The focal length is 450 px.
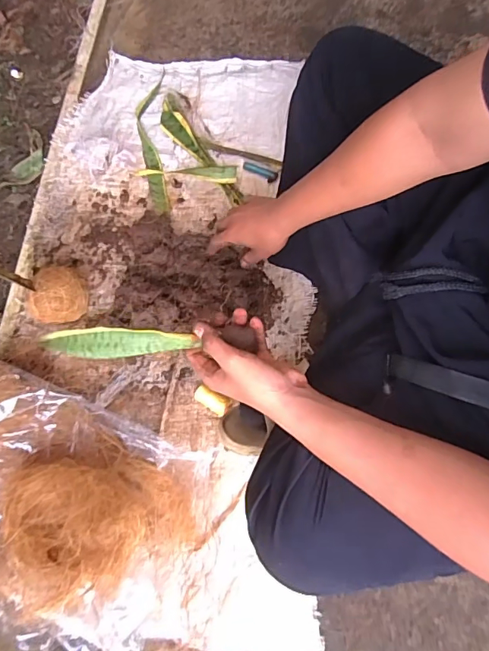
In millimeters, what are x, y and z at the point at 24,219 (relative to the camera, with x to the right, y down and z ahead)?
(-371, -187, 772)

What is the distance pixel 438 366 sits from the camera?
44.1 centimetres

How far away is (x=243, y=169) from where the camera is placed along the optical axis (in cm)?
75.2

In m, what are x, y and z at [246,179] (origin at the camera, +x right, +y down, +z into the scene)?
(0.004, -0.256, 0.752)

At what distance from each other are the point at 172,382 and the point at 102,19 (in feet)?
2.316

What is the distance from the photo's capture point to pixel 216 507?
674 mm

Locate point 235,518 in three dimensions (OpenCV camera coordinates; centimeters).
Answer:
(-1.1, 26.6, 68.1)

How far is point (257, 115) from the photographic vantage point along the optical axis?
2.541 feet

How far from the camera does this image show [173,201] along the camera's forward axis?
2.497 ft

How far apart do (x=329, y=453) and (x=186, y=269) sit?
1.274 feet

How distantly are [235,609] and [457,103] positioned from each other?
0.669 m

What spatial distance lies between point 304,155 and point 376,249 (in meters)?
0.229

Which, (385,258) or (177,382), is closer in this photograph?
(385,258)

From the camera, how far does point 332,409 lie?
429 mm

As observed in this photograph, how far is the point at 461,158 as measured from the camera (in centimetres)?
36.9

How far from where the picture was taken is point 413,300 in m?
0.459

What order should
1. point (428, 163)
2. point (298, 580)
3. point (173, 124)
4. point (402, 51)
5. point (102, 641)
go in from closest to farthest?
point (428, 163)
point (298, 580)
point (402, 51)
point (102, 641)
point (173, 124)

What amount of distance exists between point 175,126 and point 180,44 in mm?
187

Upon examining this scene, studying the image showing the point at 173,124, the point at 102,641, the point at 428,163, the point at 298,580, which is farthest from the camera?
the point at 173,124

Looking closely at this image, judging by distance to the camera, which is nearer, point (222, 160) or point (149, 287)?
point (149, 287)

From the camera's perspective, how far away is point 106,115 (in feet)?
2.581

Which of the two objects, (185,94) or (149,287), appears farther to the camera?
(185,94)

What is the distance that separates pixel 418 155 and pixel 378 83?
0.872 ft
